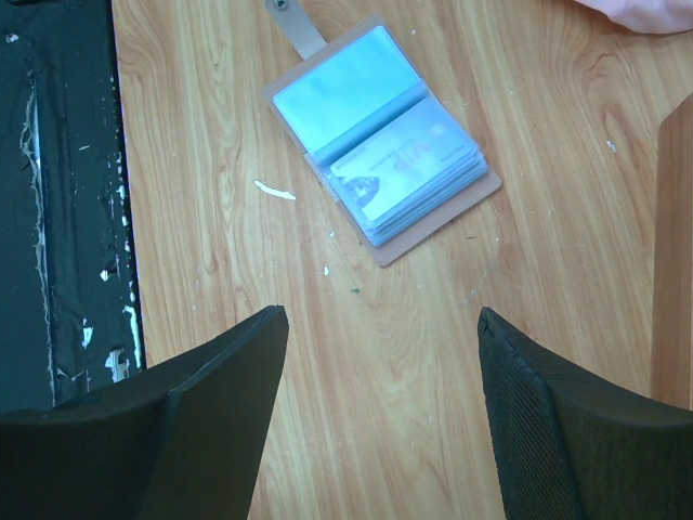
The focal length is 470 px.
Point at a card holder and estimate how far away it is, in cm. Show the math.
Pixel: (394, 157)
Edges: (319, 50), (442, 225)
Size in the image = sqrt((442 - 319)^2 + (225 - 50)^2) = 214 px
Actual size ≈ 15.7 cm
Distance = focal length * actual size / size in the image = 470 * 15.7 / 214 = 34.5 cm
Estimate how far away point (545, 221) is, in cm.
31.9
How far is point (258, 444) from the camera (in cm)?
12.3
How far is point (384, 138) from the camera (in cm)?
32.3
